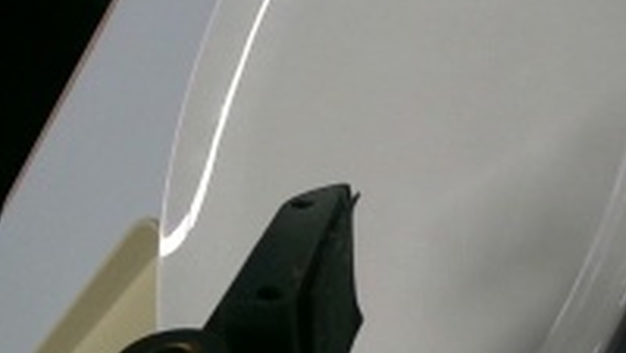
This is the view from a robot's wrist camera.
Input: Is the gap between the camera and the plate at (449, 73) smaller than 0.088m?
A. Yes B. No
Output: B. No
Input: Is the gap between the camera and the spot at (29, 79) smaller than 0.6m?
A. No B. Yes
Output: A. No
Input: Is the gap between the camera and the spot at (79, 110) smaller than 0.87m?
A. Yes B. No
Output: A. Yes
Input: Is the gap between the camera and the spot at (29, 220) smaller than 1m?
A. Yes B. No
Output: A. Yes
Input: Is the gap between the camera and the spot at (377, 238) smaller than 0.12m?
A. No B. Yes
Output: A. No
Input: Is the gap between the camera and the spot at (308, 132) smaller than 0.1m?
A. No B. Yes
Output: A. No
